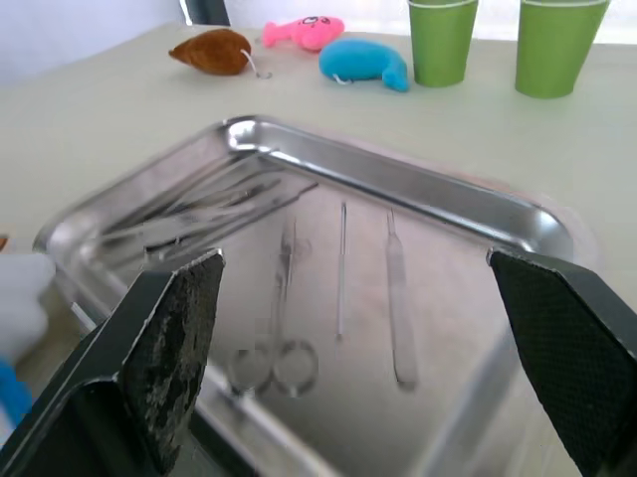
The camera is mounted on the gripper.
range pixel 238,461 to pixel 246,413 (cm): 2
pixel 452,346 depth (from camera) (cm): 19
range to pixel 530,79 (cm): 37
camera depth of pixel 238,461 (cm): 16
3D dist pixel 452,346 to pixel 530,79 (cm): 30
